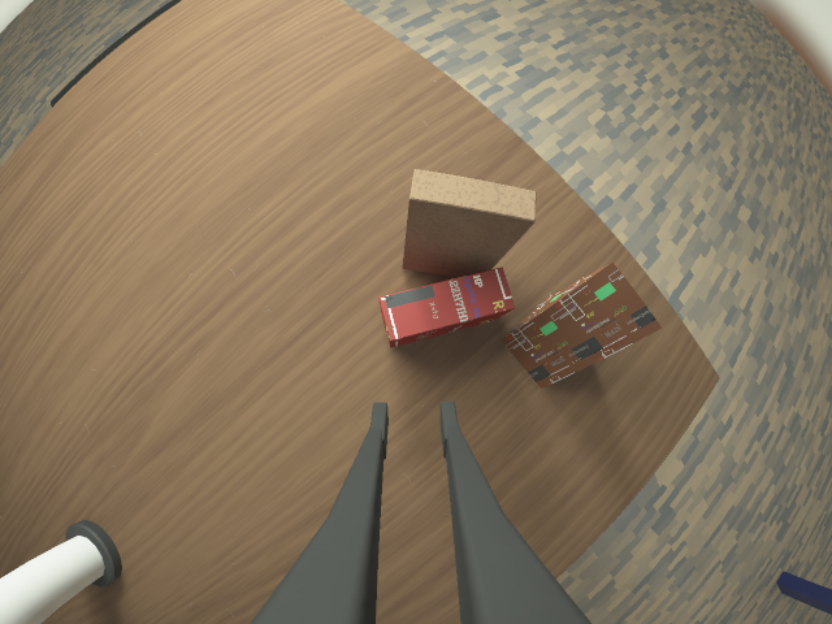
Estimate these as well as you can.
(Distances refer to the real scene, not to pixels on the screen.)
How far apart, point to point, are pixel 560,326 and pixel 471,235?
Roughly 12.1 cm
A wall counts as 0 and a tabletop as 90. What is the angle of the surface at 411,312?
Roughly 90 degrees
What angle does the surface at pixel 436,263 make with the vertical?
Roughly 0 degrees
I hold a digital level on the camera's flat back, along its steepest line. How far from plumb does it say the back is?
Roughly 80 degrees
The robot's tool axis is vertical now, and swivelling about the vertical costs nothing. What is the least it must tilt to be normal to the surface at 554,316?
Roughly 62 degrees
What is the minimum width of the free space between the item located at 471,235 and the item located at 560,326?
Roughly 5.9 cm
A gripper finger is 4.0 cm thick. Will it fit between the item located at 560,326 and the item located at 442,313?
No
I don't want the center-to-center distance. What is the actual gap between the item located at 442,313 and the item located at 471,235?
Roughly 0.6 cm
